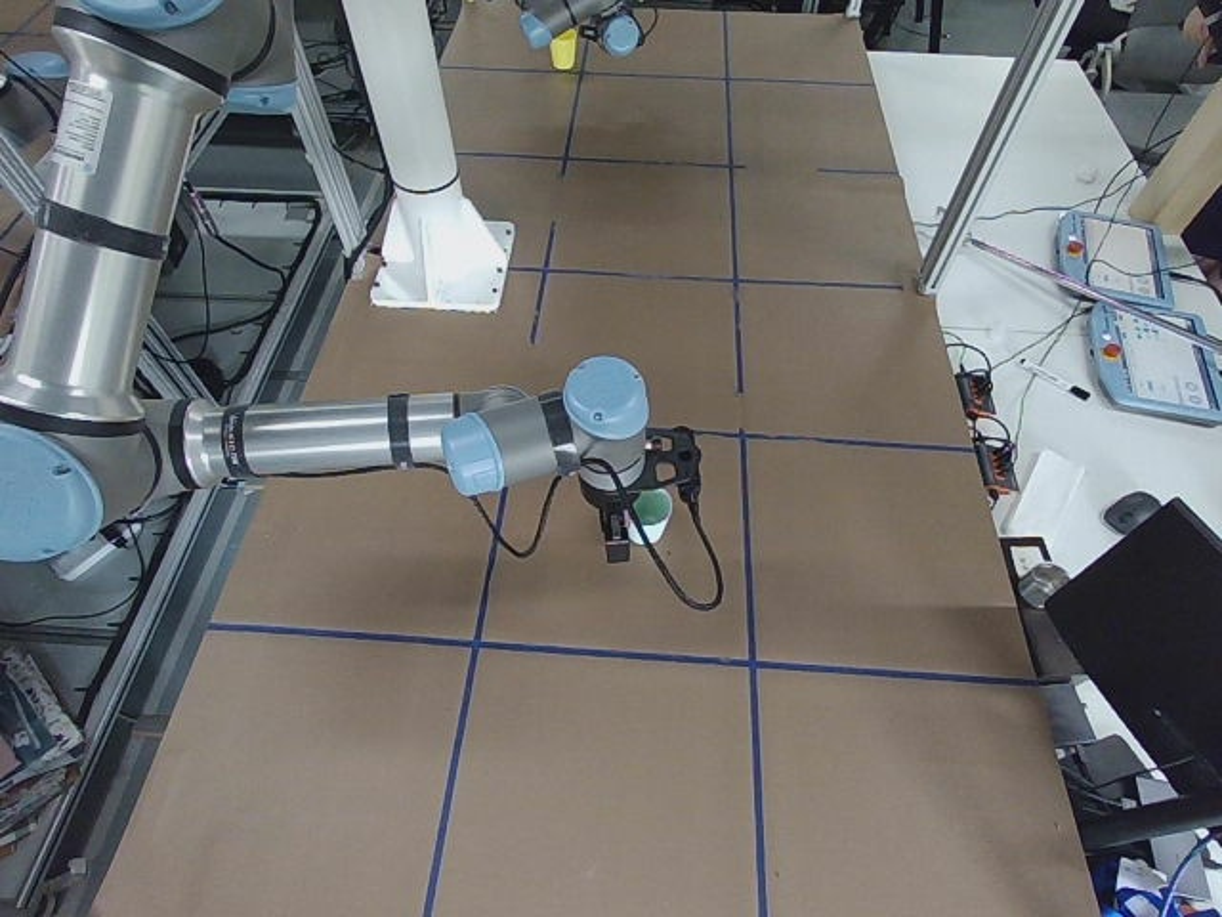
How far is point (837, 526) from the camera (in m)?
1.137
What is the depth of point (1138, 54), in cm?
261.5
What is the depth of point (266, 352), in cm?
231.8
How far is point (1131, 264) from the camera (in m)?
1.767
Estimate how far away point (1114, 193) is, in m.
1.781
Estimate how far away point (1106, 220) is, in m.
1.711
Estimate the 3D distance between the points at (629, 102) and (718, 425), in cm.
107.8
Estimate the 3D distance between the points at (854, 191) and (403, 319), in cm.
106.5
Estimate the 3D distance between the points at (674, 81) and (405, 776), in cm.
181.4
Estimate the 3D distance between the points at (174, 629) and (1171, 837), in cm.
214.8
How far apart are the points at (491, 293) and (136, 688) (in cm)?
135.1
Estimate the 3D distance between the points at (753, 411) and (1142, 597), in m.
0.624
